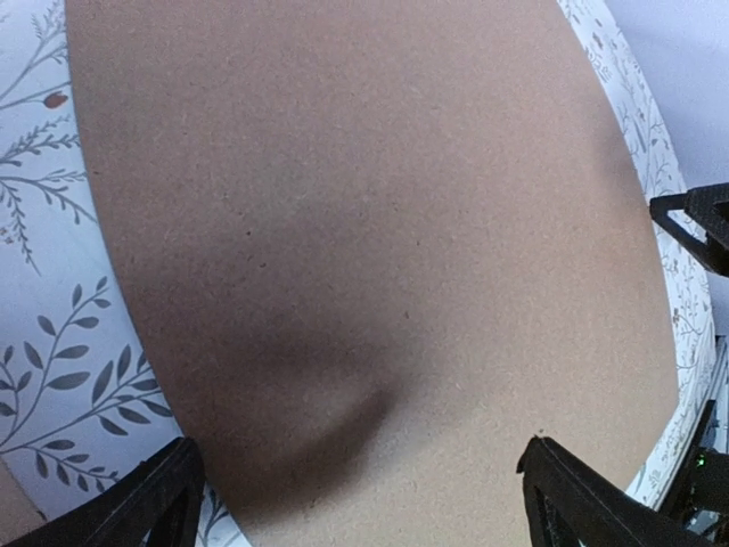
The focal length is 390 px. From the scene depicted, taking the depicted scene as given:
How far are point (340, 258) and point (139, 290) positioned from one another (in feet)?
0.20

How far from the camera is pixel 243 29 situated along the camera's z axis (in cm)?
11.5

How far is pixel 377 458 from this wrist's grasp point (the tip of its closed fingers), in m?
0.03

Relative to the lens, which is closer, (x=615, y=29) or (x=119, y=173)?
(x=119, y=173)

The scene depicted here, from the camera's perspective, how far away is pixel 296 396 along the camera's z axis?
11.0cm

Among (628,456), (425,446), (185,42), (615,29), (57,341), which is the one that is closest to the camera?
(57,341)

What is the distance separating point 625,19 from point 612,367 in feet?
1.24

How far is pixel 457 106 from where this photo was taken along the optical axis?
0.502 ft

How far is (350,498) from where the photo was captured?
0.371 feet

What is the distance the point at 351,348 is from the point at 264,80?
0.09 m

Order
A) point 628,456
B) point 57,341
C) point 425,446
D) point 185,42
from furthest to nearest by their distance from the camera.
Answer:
1. point 628,456
2. point 425,446
3. point 185,42
4. point 57,341

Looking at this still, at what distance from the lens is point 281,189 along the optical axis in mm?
115

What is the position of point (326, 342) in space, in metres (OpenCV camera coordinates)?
(-0.011, 0.023, 0.116)

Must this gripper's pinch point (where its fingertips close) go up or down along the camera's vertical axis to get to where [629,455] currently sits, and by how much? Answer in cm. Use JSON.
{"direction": "down", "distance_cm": 7.6}

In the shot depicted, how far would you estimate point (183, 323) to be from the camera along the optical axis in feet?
0.33

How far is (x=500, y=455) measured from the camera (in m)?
0.14

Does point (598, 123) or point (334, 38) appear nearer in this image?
point (334, 38)

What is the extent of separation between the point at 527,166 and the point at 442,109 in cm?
5.3

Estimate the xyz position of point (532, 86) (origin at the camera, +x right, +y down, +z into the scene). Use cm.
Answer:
(9.4, -10.0, 18.3)

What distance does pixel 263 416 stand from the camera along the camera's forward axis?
10.5cm

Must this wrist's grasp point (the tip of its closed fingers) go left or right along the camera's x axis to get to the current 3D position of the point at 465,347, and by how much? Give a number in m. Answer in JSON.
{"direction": "right", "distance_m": 0.039}

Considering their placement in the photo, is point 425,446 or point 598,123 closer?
point 425,446

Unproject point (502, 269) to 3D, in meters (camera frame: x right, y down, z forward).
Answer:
(0.058, 0.001, 0.152)

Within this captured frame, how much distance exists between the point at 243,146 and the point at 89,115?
5.1 centimetres

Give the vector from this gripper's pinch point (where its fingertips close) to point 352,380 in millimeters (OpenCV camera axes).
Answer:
(-3, -17, 25)

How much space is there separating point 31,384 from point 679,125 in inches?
21.09

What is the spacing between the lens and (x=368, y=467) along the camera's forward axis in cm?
11.7
